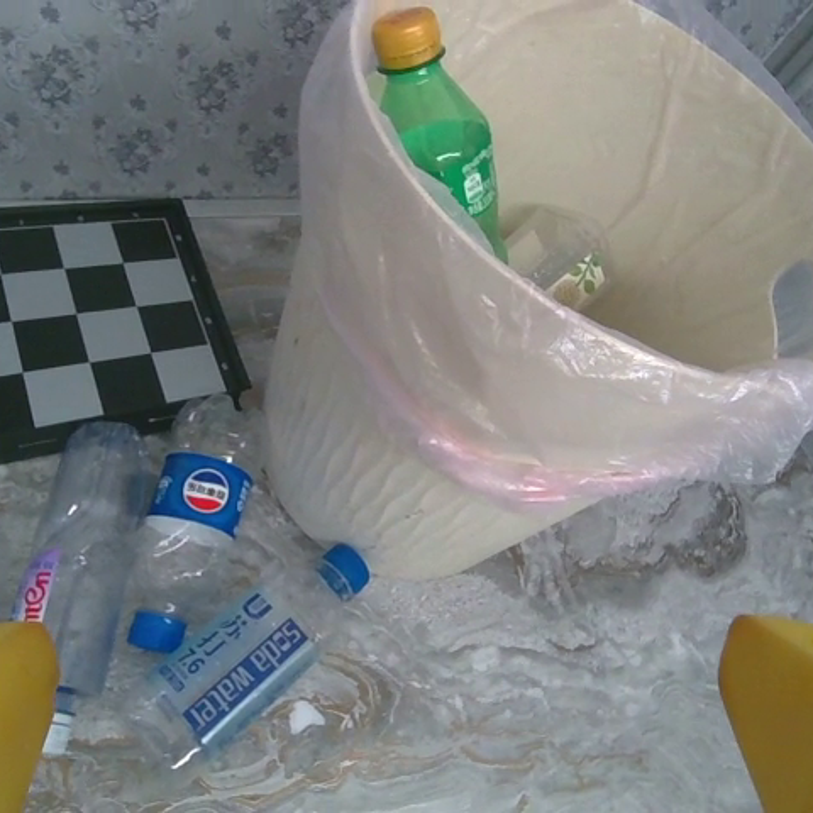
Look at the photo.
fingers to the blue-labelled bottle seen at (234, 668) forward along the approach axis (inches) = 7.4
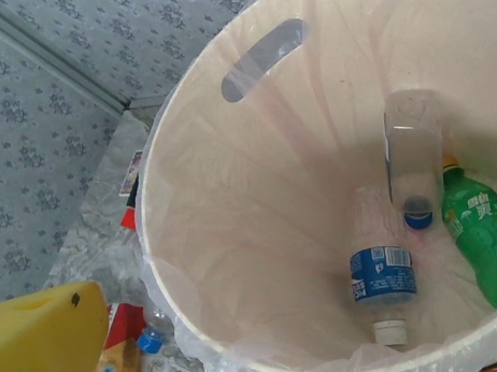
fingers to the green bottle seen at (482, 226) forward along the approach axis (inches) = 9.7
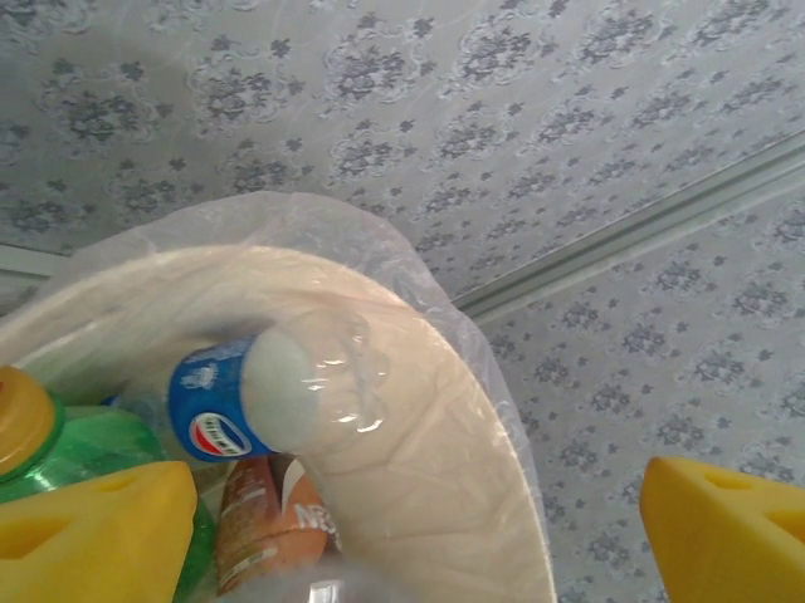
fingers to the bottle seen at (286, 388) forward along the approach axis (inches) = 4.4
